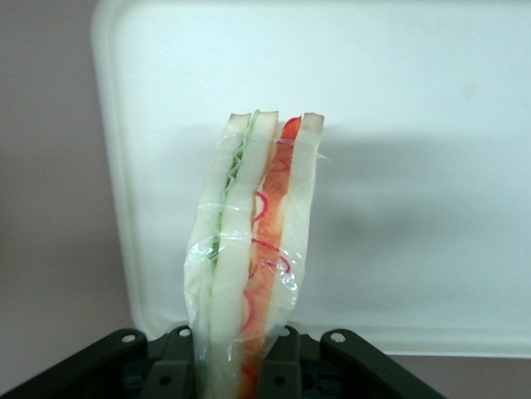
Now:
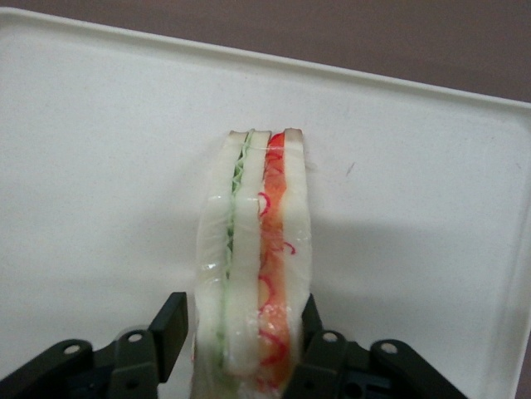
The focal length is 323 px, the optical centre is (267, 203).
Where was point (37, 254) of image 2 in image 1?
[194, 201]
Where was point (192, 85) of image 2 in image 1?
[310, 24]
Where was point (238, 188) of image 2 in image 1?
moved
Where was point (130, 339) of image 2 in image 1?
on the gripper
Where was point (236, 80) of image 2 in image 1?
[353, 11]
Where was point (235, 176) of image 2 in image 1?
moved
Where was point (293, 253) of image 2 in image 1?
moved
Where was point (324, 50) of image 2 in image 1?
out of view
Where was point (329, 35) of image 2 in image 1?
out of view
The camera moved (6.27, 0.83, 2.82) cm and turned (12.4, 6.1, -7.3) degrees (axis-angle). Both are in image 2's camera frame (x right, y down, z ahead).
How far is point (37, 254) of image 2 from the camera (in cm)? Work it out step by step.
Match in image 1: (194, 201)
Lens distortion: small
With the camera's turn undone = (194, 201) rotated by (-12.4, -6.1, 7.3) degrees = (151, 261)
Parallax in x = 151 - 37 = 114 px
Pixels from centre = 151 - 267 = -116 px
Depth = (focal length · move right - pixels from centre · move ahead) / parallax = (323 · 6.27 - (-116) · 2.82) / 114 = (2025.21 - (-327.12)) / 114 = 2352.33 / 114 = 20.6 cm
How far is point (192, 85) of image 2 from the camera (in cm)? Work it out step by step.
Match in image 1: (310, 24)
Lens distortion: small
With the camera's turn undone = (310, 24) rotated by (-12.4, -6.1, 7.3) degrees = (289, 112)
Parallax in x = 289 - 192 = 97 px
Pixels from centre = 289 - 267 = 22 px
Depth = (focal length · move right - pixels from centre · move ahead) / parallax = (323 · 6.27 - 22 · 2.82) / 97 = (2025.21 - 62.04) / 97 = 1963.17 / 97 = 20.2 cm
